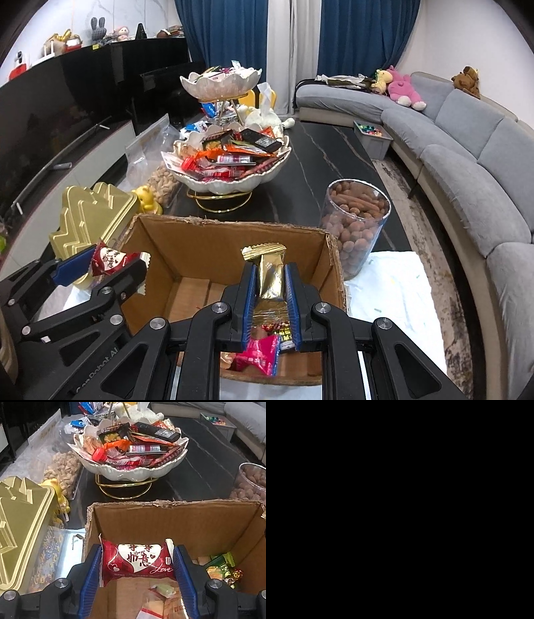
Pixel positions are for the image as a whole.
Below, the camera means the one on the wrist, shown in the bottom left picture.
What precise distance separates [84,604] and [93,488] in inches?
16.28

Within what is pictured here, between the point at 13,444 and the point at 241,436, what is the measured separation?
2071mm

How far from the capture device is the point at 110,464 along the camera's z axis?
1.228 feet

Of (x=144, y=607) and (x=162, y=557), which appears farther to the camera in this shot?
(x=144, y=607)

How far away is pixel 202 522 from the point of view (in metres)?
0.233

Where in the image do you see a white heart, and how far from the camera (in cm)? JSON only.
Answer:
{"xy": [137, 563], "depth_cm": 10.9}

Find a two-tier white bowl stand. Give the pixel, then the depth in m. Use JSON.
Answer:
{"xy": [128, 472], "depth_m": 0.341}

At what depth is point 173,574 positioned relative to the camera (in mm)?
112

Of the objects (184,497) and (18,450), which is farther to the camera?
(18,450)

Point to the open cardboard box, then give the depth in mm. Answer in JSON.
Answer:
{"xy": [170, 514], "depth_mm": 220}

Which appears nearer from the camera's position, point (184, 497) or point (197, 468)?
point (184, 497)

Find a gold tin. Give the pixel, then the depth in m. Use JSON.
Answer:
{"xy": [4, 532], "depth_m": 0.199}

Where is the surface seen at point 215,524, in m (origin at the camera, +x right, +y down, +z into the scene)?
(0.115, 0.021, 0.237)

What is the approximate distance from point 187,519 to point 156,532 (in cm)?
4.5

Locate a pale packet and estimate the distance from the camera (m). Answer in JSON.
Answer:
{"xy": [167, 611], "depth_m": 0.239}

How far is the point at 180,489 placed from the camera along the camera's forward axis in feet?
1.511

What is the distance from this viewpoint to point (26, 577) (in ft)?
0.666

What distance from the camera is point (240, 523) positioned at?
0.786ft

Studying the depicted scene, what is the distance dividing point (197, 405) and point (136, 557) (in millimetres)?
1814

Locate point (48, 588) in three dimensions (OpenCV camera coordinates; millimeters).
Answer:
(-39, 36, 73)

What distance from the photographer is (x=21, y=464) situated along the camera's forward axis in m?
1.341

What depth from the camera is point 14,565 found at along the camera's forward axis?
195mm
